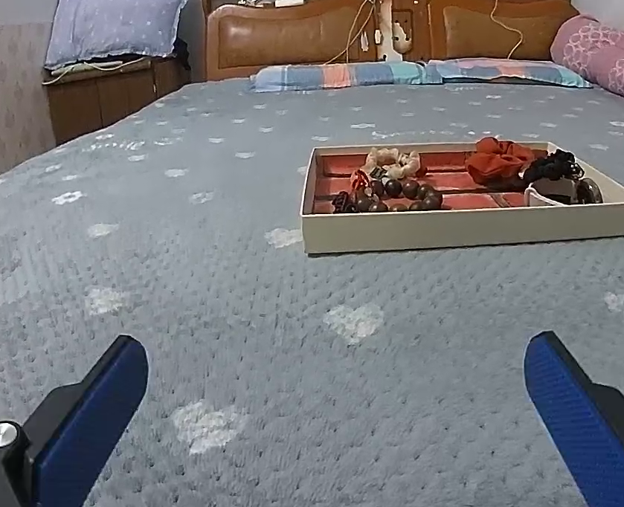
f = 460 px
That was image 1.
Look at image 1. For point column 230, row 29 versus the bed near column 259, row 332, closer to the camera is the bed near column 259, row 332.
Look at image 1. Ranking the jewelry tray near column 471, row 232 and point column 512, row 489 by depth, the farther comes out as the jewelry tray near column 471, row 232.
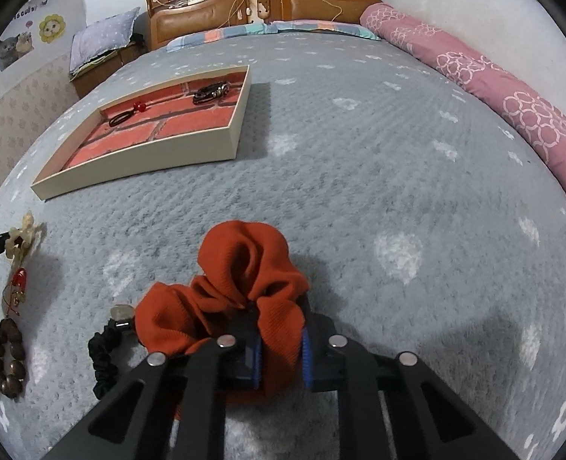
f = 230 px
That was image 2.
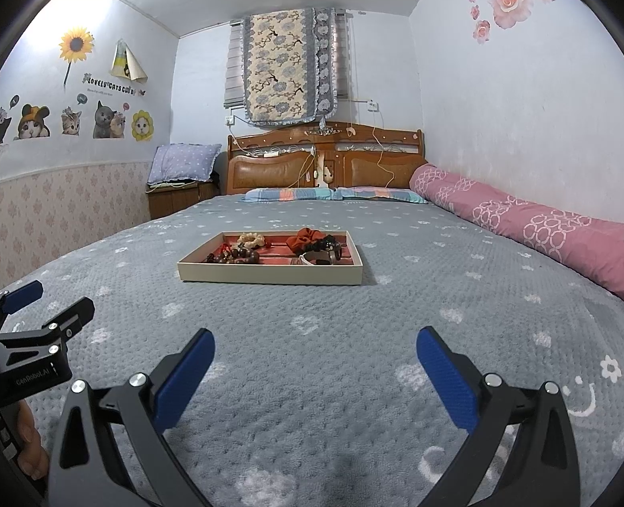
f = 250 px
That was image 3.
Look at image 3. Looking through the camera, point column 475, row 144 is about 1.158 m away.
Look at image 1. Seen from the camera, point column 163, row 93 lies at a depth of 1.828 m.
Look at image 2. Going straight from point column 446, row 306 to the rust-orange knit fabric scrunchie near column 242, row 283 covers 0.122 m.
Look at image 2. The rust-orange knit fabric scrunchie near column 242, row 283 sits 0.099 m from the camera.
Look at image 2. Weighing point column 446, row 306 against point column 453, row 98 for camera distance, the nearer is point column 446, row 306.
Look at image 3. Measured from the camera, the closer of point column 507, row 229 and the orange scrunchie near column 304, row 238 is the orange scrunchie near column 304, row 238.
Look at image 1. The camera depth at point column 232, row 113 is 1.157 m.
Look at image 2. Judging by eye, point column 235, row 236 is 0.099 m from the camera.
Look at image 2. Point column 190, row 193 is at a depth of 0.180 m.
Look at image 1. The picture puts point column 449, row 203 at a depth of 0.470 m.
